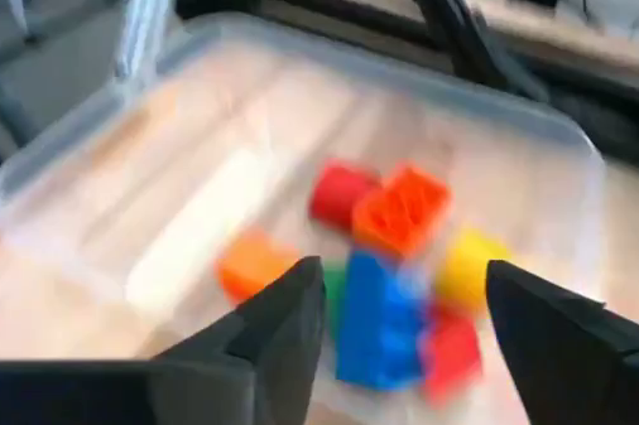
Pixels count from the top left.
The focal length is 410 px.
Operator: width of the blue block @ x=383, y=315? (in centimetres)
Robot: I'd estimate 3.7 centimeters.
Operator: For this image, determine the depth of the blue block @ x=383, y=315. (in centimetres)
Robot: Roughly 16.2 centimeters.
